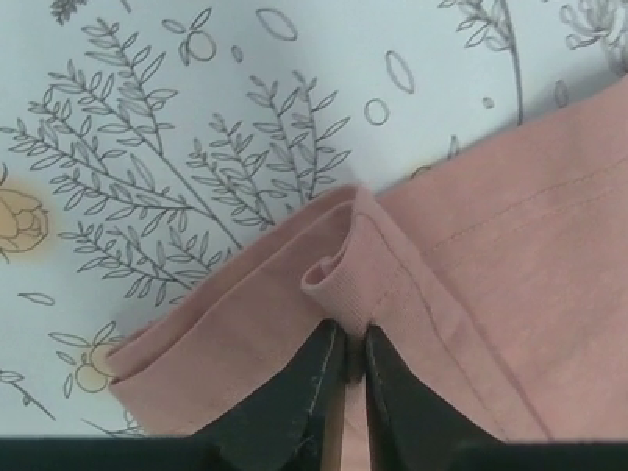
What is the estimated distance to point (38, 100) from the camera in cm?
15.2

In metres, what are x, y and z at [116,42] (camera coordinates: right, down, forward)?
(-0.046, -0.045, 0.150)

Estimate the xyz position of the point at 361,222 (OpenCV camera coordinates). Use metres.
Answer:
(0.012, -0.003, 0.153)

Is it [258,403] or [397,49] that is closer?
[258,403]

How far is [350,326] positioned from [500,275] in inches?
1.69

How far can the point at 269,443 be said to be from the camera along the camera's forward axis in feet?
0.25

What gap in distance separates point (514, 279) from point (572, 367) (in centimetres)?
3.3

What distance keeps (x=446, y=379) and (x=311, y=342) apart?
0.06 metres

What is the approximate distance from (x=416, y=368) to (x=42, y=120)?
11.3cm

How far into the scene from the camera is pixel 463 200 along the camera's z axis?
6.19 inches

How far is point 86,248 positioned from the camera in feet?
0.53

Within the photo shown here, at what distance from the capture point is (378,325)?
0.16 metres

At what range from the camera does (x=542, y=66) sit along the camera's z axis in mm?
154

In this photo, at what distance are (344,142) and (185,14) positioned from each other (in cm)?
4.8

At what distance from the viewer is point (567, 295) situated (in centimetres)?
16.3

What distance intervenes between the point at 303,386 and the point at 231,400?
6.8cm

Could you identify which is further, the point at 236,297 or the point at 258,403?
the point at 236,297

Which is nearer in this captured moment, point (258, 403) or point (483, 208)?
point (258, 403)

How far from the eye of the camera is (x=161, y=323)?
161mm

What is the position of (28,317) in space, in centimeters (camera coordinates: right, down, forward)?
(-7.4, 2.2, 16.4)

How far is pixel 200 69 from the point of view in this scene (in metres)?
0.15
